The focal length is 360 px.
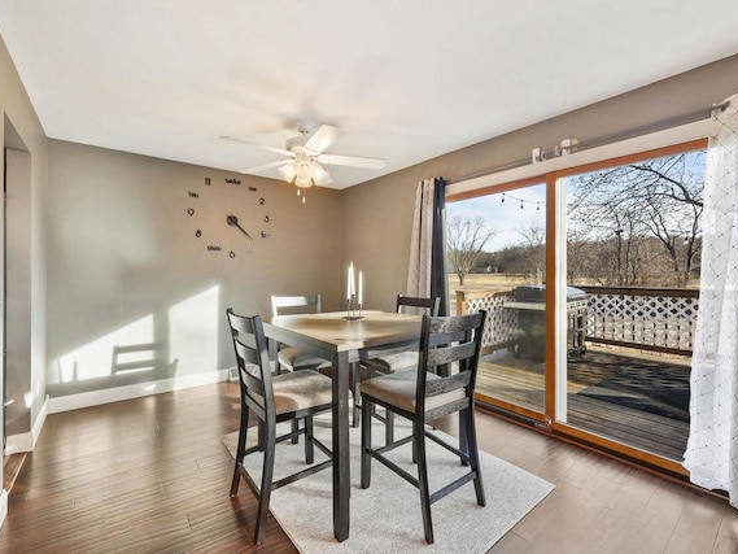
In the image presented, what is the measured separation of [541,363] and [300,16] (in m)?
3.00

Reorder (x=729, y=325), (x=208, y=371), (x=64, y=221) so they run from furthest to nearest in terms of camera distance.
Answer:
1. (x=208, y=371)
2. (x=64, y=221)
3. (x=729, y=325)

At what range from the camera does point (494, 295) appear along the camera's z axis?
137 inches

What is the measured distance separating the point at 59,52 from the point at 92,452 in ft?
8.39

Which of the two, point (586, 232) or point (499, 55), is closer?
point (499, 55)

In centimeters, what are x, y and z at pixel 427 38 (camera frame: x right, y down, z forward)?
(30, -123, 187)

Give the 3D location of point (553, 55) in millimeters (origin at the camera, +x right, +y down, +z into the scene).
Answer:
(1022, -1236, 2035)

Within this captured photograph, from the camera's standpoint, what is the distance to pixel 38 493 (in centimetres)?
201

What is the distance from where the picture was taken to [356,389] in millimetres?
2826

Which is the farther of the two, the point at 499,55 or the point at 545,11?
the point at 499,55

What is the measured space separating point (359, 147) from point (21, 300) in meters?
2.93

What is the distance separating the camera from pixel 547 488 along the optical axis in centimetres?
214

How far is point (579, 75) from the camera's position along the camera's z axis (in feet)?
7.39

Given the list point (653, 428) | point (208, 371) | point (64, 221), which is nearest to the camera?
point (653, 428)

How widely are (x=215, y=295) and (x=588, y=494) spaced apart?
3753mm

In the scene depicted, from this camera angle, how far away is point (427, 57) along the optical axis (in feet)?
6.67

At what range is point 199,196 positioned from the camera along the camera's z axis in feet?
12.8

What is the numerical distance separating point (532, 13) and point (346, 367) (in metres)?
1.88

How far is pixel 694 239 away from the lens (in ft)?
7.99

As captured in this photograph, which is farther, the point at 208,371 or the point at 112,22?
the point at 208,371

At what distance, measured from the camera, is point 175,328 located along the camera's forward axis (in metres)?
3.81

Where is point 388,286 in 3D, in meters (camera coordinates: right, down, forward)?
(0.23, 0.11, 4.39)

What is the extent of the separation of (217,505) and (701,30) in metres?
3.53
